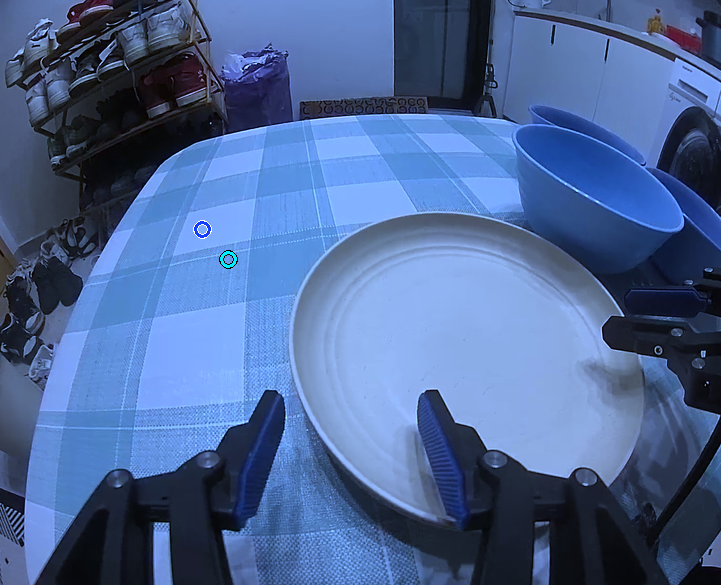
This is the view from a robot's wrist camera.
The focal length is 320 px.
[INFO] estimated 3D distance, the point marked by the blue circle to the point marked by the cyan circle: 6.3cm
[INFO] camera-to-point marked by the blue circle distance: 27.7cm
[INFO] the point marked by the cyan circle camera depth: 24.5cm
